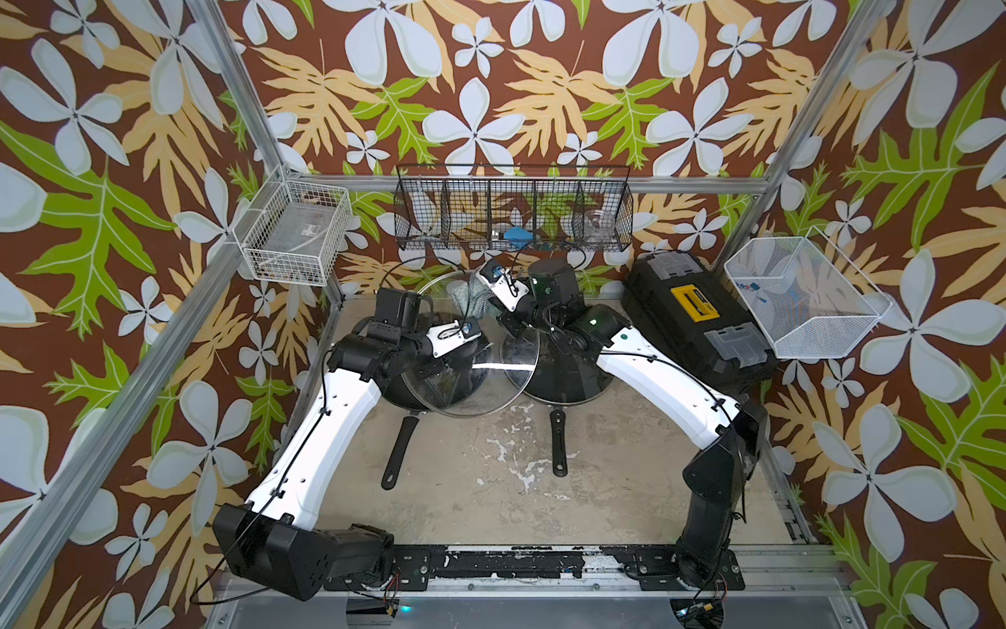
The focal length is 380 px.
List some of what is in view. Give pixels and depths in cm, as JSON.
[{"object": "black wire basket", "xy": [564, 208], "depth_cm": 98.9}]
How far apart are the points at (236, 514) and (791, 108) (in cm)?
121.5
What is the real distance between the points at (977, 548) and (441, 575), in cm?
82.6
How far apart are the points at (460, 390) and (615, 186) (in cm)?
62.5
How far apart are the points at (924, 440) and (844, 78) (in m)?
0.695
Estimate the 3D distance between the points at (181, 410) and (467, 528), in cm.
56.9
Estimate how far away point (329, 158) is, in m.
0.917
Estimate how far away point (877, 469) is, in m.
0.681
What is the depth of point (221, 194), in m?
0.757
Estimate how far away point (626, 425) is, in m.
0.951
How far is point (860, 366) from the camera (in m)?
0.712
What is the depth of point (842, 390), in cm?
74.9
